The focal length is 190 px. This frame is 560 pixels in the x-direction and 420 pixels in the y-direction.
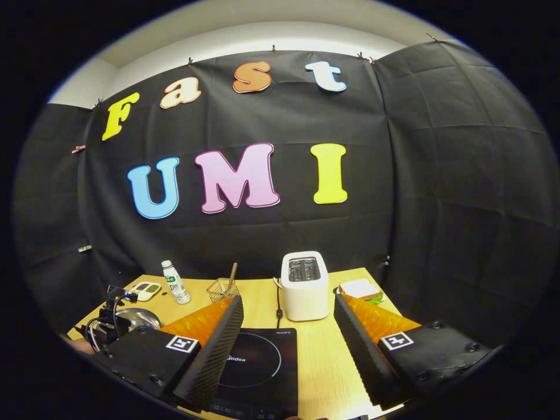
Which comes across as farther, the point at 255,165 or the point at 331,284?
the point at 255,165

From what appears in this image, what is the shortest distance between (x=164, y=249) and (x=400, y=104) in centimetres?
157.8

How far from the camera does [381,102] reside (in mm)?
801

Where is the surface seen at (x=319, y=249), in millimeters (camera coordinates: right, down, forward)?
(198, 224, 895)

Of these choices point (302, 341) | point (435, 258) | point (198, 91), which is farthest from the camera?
point (198, 91)

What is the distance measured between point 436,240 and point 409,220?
0.192 metres

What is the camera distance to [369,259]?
0.921 meters

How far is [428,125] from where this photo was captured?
58.7 centimetres

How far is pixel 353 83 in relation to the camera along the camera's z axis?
0.778 meters

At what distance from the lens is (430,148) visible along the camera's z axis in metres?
0.612

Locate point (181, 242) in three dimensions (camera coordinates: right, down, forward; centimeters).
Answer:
(-51.2, 19.0, 86.4)

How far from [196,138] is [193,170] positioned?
181 mm

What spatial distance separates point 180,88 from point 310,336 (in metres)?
1.359

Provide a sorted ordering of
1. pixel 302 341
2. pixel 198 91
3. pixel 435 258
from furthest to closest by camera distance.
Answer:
pixel 198 91, pixel 435 258, pixel 302 341

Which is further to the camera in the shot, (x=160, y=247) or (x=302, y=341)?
(x=160, y=247)

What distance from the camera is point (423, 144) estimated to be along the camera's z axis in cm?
64.5

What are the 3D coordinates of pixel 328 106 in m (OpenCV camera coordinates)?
(0.239, -0.596, 0.789)

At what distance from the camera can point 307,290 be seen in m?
0.428

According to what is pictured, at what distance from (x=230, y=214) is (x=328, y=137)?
61.7 cm

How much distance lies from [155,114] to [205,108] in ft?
1.056

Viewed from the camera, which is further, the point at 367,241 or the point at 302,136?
the point at 367,241

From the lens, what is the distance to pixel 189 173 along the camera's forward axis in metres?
0.808

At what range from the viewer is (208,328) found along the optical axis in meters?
0.083
